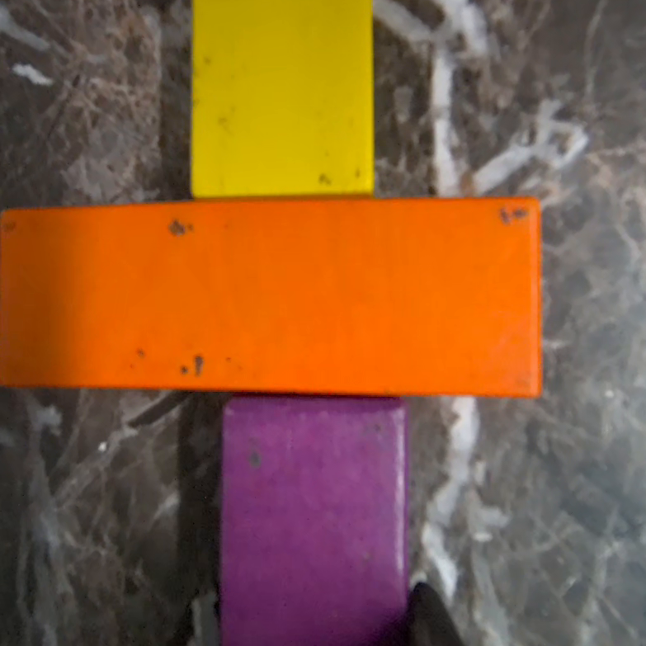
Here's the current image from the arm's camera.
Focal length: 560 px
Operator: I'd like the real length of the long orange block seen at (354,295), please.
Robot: 8.8 cm
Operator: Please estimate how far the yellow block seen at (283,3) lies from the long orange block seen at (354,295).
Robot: 4.6 cm
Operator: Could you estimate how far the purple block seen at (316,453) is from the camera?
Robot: 8.7 cm
